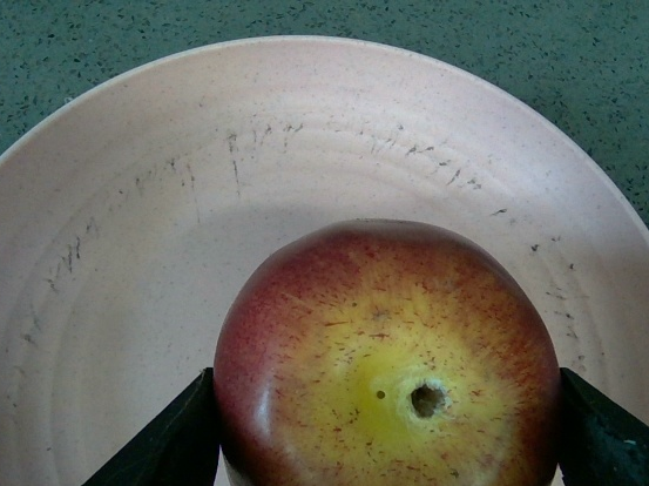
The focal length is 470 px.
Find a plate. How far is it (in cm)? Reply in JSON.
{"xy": [119, 229], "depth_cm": 15.9}
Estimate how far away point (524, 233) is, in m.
0.17
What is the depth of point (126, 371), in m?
0.14
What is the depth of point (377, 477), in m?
0.08
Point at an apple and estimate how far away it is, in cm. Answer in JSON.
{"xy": [387, 376], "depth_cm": 8.1}
